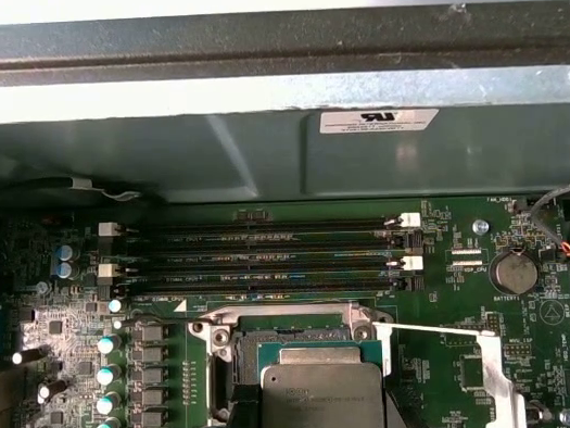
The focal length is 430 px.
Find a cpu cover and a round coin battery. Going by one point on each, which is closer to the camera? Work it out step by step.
Cpu cover: pixel (498, 377), depth ~ 16.4 cm
Round coin battery: pixel (511, 269), depth ~ 21.1 cm
Comparison: 16.4 < 21.1
Answer: cpu cover
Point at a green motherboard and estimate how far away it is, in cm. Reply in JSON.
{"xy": [465, 237], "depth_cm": 22.0}
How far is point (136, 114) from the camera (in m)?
0.08
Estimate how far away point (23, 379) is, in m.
0.22
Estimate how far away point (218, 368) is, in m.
0.21
